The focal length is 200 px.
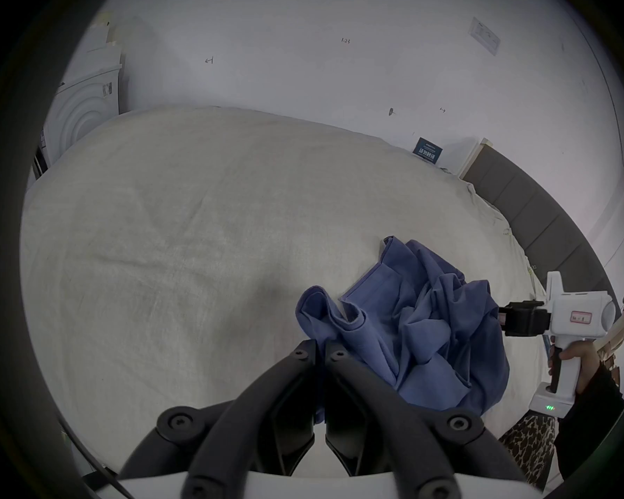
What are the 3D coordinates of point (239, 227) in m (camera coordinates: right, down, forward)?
(-0.099, -0.030, 0.260)

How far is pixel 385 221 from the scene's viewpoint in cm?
36.2

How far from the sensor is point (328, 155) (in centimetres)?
50.7

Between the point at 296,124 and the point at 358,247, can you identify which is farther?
the point at 296,124

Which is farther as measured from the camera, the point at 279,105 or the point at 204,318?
the point at 279,105

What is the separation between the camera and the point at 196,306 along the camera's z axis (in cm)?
17.7

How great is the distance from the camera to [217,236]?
0.790 feet

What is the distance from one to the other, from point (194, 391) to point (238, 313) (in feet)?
0.300

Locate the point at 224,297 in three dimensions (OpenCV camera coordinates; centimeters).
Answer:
(-9.4, 5.0, 19.3)

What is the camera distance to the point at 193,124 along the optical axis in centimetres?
50.3

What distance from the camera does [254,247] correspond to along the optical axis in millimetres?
246

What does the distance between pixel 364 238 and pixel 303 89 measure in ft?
2.969

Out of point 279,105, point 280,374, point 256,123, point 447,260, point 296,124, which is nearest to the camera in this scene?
point 280,374

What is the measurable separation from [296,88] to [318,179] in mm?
750

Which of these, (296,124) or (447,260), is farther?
(296,124)

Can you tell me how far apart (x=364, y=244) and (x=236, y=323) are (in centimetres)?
21.6

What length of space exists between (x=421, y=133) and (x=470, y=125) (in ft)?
1.169

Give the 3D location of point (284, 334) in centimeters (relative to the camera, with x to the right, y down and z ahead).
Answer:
(-2.8, 8.5, 18.6)

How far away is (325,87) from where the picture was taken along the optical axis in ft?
2.484

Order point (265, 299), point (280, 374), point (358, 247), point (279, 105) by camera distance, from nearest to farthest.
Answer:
point (280, 374)
point (265, 299)
point (358, 247)
point (279, 105)

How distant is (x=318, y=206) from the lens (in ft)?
1.094

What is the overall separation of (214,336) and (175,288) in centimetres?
7.2

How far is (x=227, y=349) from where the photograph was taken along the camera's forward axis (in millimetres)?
160
